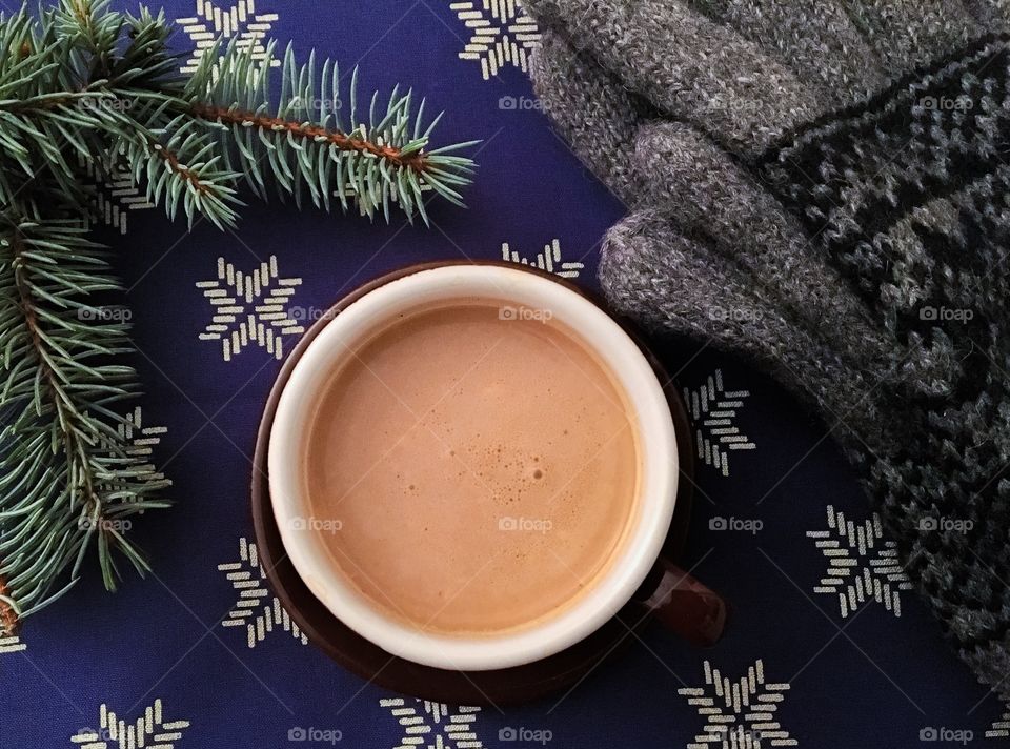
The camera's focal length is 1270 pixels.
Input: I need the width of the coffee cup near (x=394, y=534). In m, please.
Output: 0.092
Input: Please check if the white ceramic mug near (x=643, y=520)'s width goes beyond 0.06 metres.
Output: Yes
